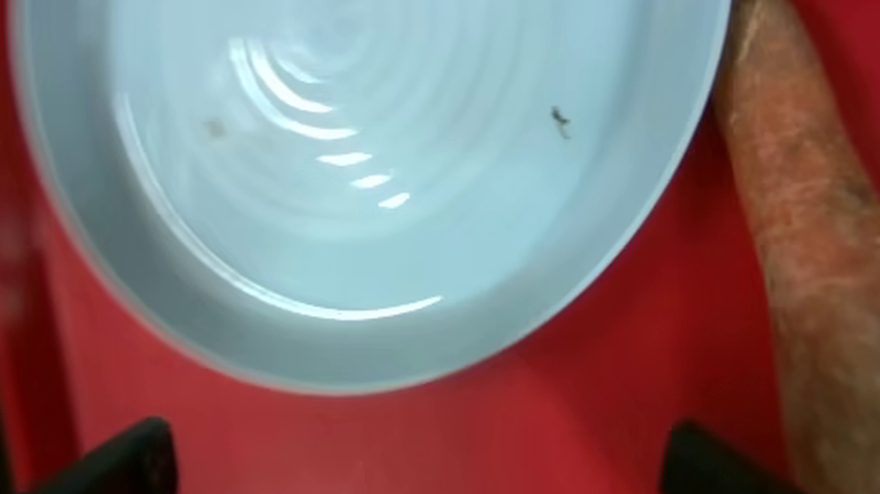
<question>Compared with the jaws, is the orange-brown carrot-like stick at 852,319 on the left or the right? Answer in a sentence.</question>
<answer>Aligning the TCP with the orange-brown carrot-like stick at 852,319 requires a shift to the right.</answer>
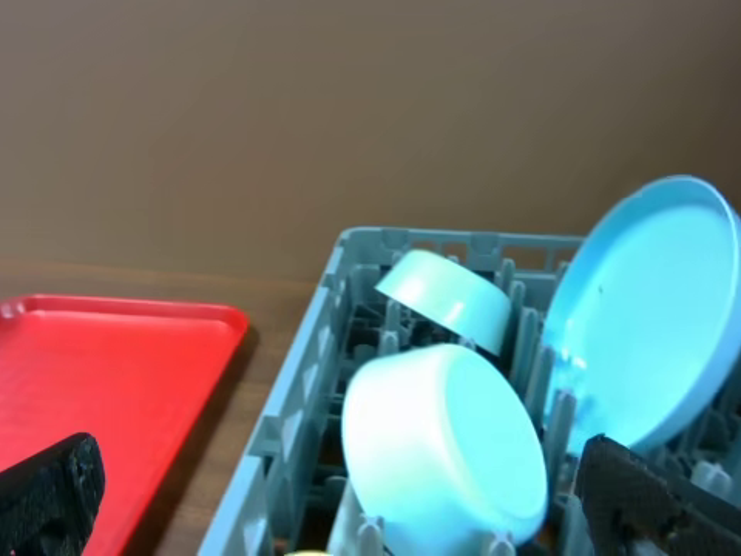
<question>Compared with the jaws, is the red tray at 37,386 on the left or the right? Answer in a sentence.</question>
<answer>Aligning the TCP with the red tray at 37,386 requires a shift to the left.</answer>
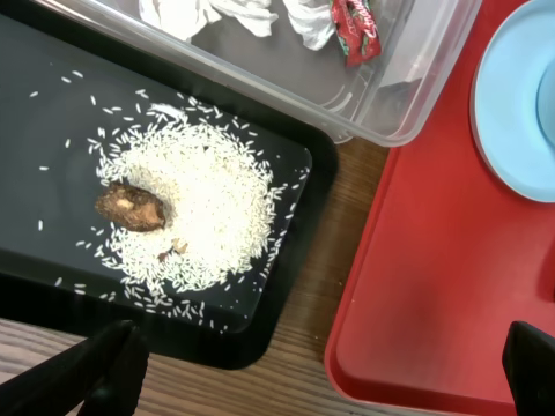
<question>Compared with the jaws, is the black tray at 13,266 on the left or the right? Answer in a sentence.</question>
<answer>Aligning the TCP with the black tray at 13,266 requires a shift to the left.</answer>
